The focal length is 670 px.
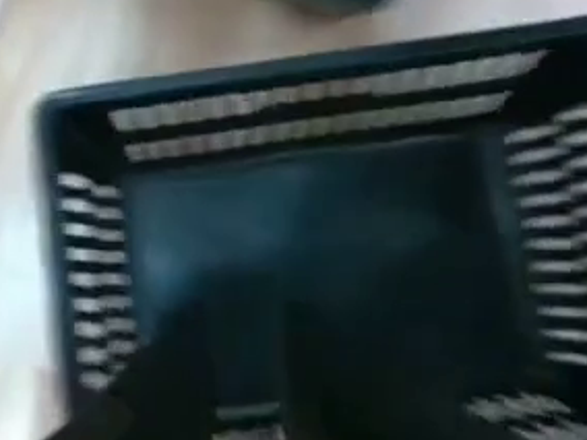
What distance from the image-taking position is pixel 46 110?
0.551 ft

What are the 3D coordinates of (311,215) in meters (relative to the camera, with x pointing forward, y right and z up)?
(0.224, 0.005, 0.001)

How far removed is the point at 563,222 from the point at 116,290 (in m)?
0.139

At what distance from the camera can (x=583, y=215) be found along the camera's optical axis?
21.2 cm

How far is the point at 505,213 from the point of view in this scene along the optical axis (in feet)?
0.758

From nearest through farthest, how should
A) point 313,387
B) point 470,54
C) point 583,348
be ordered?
point 313,387 → point 470,54 → point 583,348

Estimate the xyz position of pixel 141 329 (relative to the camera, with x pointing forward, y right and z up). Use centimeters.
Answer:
(21.4, -5.0, -3.6)

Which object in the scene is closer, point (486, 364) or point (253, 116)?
point (253, 116)

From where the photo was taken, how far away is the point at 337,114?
0.207m

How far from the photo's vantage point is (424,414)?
0.230 ft

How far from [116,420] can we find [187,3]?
0.190 m

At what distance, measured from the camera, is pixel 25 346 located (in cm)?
21.0

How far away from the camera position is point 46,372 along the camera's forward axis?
0.690 feet

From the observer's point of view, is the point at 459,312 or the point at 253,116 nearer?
the point at 253,116

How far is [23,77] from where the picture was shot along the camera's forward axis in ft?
0.719

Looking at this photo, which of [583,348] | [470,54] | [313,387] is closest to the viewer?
[313,387]

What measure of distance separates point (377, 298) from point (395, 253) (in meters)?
0.016

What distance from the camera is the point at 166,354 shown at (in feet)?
0.272

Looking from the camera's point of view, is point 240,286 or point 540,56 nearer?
point 540,56

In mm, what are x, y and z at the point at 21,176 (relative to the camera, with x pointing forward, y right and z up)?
(216, -92, 15)

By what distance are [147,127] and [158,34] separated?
0.051 meters

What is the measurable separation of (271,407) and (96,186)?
0.090 metres

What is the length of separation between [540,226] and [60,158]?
15.1 cm
